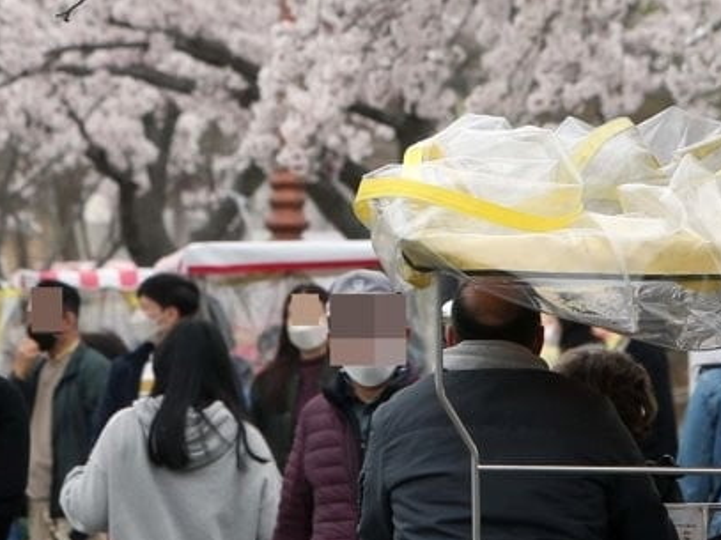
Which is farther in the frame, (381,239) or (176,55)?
(176,55)

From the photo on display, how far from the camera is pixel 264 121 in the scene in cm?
4620

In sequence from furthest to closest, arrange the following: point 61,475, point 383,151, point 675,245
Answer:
point 383,151, point 61,475, point 675,245

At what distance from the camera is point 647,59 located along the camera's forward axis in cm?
4542

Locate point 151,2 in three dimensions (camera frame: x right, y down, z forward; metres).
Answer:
(-2.05, -2.63, 53.79)

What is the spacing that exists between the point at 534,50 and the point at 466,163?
3085 cm

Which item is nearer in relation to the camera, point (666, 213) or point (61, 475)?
point (666, 213)

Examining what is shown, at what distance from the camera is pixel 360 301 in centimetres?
1610

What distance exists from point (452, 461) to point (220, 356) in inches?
201

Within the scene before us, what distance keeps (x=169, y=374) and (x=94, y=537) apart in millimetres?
8704

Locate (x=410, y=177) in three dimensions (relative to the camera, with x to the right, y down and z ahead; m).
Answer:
(0.10, -0.19, 11.57)

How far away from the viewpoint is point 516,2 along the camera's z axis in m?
42.2

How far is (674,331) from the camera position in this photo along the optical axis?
11943 millimetres

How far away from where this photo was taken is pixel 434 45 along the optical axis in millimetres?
43372

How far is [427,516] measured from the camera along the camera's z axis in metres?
11.9

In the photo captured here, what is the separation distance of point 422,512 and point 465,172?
814mm

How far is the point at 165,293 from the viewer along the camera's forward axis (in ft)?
69.8

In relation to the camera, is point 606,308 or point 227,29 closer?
point 606,308

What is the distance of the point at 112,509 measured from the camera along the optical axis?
17086 millimetres

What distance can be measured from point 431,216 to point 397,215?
9 cm

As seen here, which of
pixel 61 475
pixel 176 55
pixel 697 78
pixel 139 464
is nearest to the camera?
pixel 139 464

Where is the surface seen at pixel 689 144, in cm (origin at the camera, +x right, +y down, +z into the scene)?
(74, -28, 1229)

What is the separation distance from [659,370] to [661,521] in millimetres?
13327
